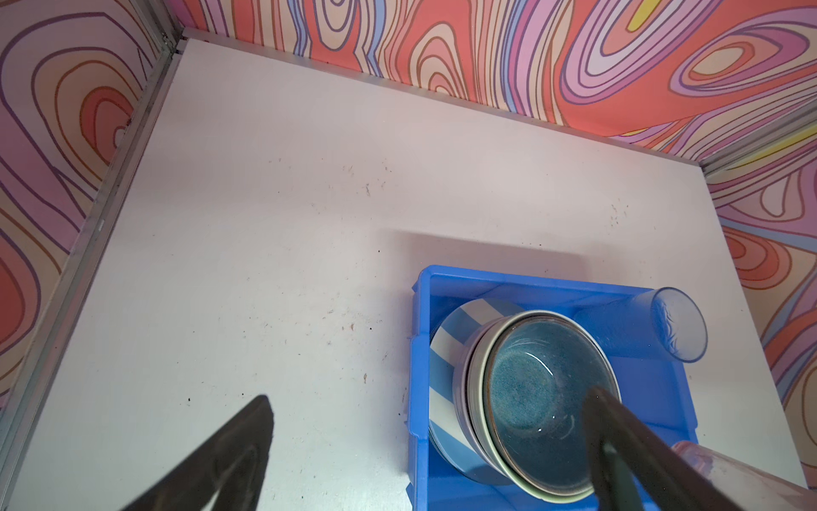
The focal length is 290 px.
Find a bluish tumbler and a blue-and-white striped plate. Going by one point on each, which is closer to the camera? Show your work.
Bluish tumbler: at (651, 325), depth: about 33.6 cm
Blue-and-white striped plate: at (481, 311), depth: about 38.7 cm
Comparison: 33.6 < 38.7
Answer: bluish tumbler
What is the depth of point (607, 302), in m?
0.423
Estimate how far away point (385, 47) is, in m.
0.511
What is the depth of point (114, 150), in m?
0.426
